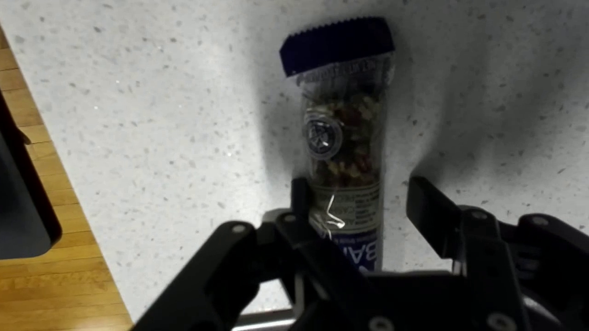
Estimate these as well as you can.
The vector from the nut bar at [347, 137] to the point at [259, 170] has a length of 1.9 inches.
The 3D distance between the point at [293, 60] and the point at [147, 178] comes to 3.7 inches.
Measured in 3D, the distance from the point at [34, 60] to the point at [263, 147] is 4.2 inches.
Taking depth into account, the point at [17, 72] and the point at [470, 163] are 51.5 inches apart.
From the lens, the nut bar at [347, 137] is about 5.5 inches away.
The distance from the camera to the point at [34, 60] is 5.8 inches.
